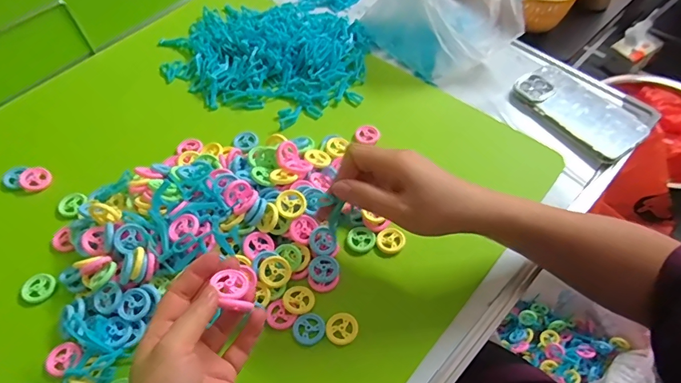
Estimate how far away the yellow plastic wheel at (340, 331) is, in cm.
40.7
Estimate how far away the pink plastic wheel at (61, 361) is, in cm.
38.8
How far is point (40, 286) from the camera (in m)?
0.42
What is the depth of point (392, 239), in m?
0.45
